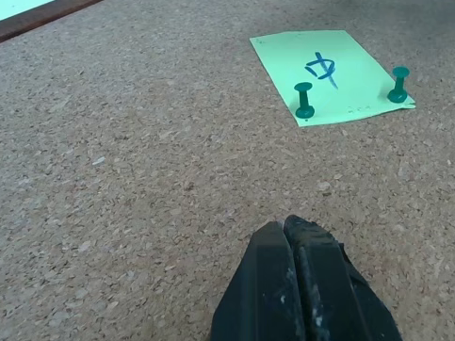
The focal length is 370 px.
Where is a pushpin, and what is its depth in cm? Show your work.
Position in the image: (306, 110)
Edge pixels: (304, 82), (304, 118)
Apparent size = 118 − 82 = 36 px
Actual size ≈ 1.4 cm
Depth = focal length × actual size / apparent size = 370 × 1.4 / 36 = 14.4 cm
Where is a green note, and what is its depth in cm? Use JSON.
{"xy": [352, 86], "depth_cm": 16.4}
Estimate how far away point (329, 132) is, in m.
0.142
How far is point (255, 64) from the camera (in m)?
0.175
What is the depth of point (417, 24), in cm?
21.0
